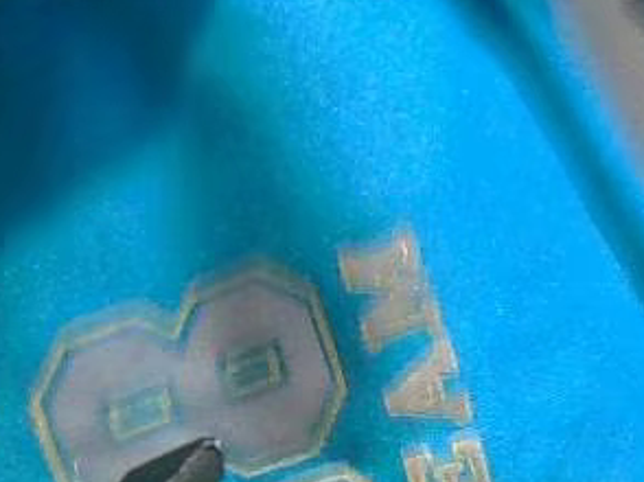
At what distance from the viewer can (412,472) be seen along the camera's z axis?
127mm

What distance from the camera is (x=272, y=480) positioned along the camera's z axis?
12.8 cm

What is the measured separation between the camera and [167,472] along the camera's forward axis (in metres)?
0.096

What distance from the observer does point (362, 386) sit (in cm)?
12.9

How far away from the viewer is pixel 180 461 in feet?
0.324
